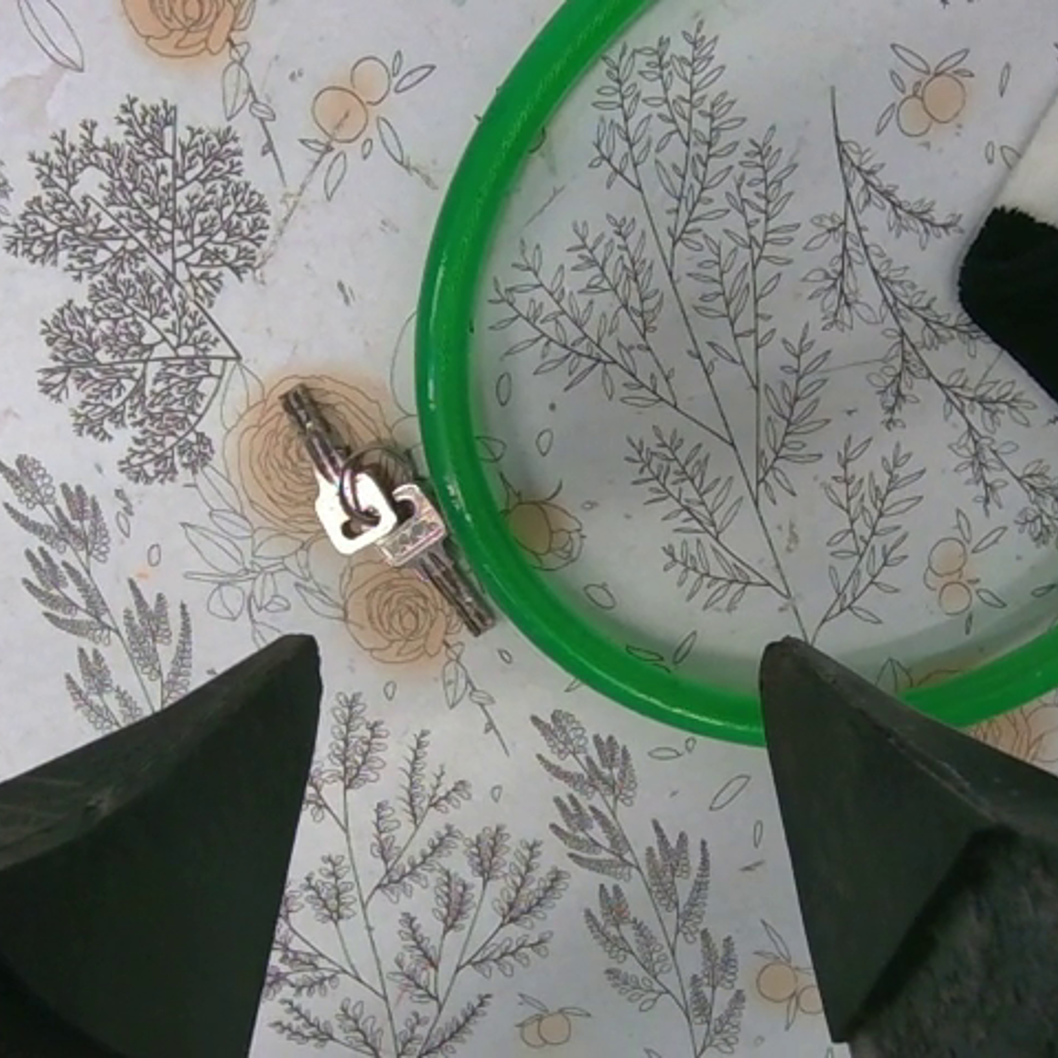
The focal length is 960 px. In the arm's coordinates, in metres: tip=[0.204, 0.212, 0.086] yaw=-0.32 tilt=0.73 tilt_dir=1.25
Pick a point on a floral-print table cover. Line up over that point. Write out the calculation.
Floral-print table cover: at (84, 199)
Spot straight below the gripper: (544, 570)
Offset right in the picture ≈ -0.104 m
Offset up in the picture ≈ 0.086 m
Picture right, in the arm's axes = (cos(yaw), sin(yaw)) = (cos(-0.32), sin(-0.32)) = (0.949, -0.315)
Picture up, in the arm's axes = (-sin(yaw), cos(yaw)) = (0.315, 0.949)
Move = offset right * picture right + offset up * picture up = -0.104 * (0.949, -0.315) + 0.086 * (0.315, 0.949) = (-0.072, 0.114) m
Target = tip + move = (0.204, 0.212) + (-0.072, 0.114) = (0.132, 0.326) m
Length of the move = sqrt((-0.072)^2 + 0.114^2) = 0.135 m
Already lined up (within 0.02 m)? 0.135 >= 0.02, so no
